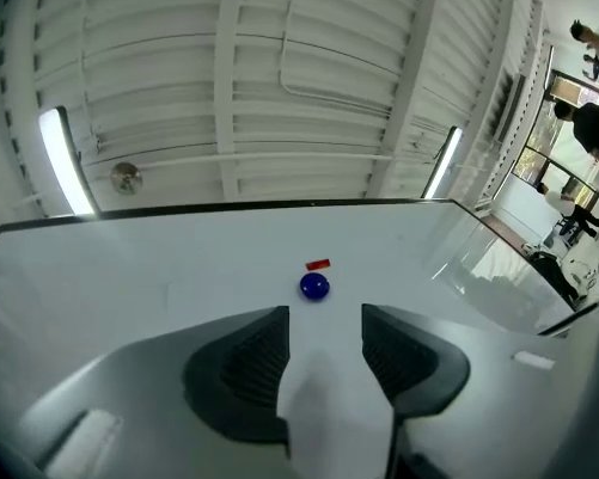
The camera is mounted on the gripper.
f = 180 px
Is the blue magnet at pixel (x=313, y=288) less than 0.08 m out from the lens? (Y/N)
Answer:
N.
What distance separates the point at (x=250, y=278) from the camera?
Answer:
0.176 m.
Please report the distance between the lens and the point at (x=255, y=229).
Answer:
0.231 m.
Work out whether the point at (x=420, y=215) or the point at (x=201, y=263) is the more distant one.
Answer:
The point at (x=420, y=215).
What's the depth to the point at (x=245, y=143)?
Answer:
1.214 m.
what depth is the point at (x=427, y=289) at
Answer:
0.186 m.
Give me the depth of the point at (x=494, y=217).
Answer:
3.597 m.
